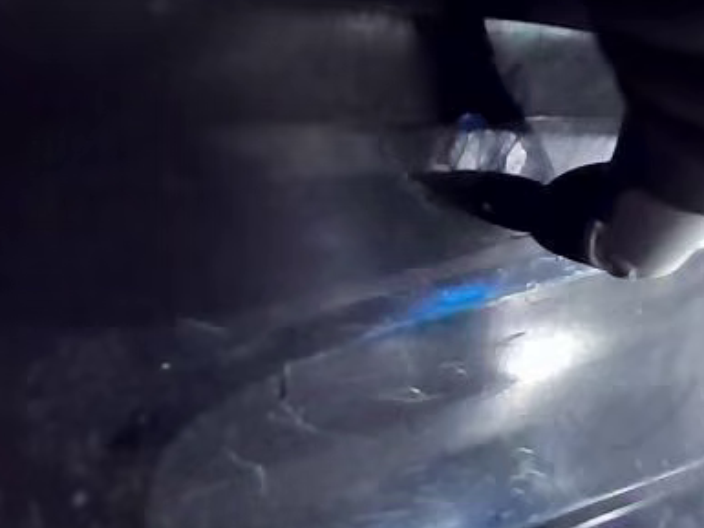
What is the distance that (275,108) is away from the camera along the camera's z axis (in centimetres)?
22.2

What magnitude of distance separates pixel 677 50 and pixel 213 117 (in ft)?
0.48

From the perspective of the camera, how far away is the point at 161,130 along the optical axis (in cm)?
20.9

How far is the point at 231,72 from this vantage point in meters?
0.22

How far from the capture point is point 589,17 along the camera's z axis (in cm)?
15.5

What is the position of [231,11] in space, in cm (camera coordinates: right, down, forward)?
(-4.1, -8.7, 21.6)

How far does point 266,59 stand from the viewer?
0.22 m

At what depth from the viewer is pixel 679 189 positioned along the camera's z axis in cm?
17.7

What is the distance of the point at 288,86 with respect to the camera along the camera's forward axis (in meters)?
0.22

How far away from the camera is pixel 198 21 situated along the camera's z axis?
0.694 ft

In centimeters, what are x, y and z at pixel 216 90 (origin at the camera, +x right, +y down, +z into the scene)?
(-4.7, -6.0, 21.5)

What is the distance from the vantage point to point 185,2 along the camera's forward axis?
8.22 inches

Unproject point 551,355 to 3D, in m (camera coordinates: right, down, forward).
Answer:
(0.098, 0.045, 0.272)

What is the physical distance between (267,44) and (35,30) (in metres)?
0.07
